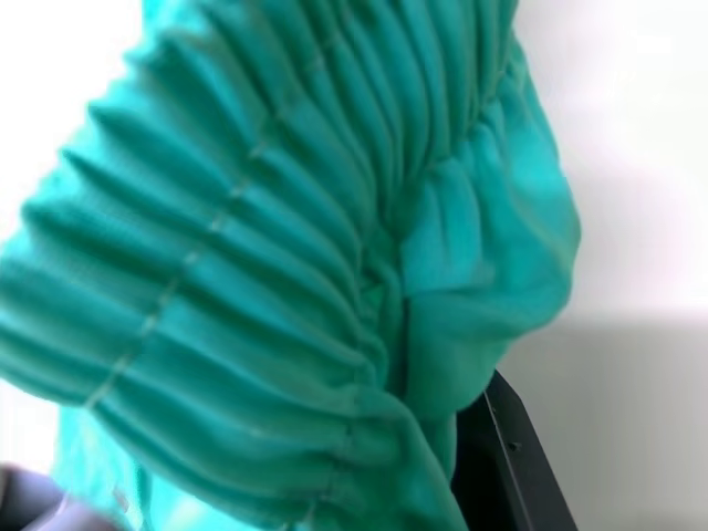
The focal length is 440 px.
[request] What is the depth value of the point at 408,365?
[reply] 0.069 metres
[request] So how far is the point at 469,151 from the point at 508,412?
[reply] 0.044 metres
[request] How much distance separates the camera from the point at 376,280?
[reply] 0.069 metres
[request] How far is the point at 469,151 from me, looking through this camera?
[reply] 0.076 metres
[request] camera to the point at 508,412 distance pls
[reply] 0.069 metres
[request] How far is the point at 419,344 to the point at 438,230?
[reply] 0.019 metres
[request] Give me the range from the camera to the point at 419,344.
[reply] 0.070 metres
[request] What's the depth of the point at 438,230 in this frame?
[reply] 0.072 metres
